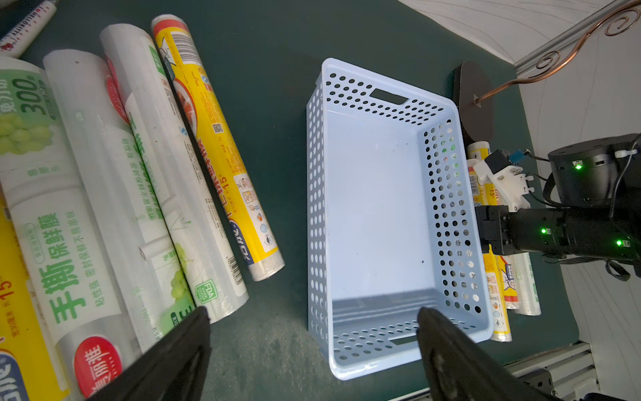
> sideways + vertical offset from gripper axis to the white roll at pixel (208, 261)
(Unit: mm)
Left by 107 millimetres, down by 62 millimetres.
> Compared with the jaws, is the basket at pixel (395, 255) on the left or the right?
Right.
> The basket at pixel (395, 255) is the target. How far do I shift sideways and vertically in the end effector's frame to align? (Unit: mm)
Right by 124 millimetres, down by 154 millimetres.
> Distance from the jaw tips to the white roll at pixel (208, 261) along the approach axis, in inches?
Approx. 4.2 inches.
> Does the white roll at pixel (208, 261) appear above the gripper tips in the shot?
Yes.
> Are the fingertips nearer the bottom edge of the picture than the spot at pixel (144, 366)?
No.
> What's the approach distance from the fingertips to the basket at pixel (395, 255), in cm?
Approx. 22.0 centimetres.
